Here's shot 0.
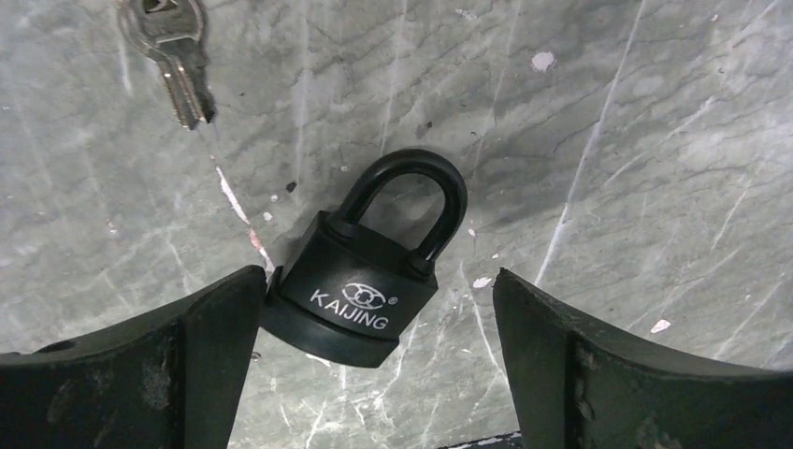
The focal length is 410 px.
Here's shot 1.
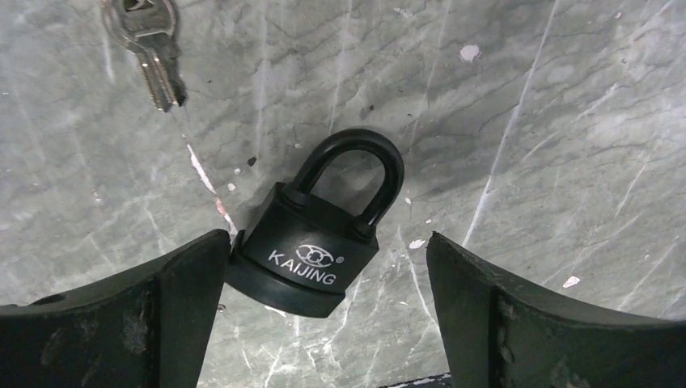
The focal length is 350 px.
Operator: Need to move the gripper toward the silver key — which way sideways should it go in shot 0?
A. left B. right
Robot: A
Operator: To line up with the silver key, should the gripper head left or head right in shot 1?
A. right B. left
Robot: B
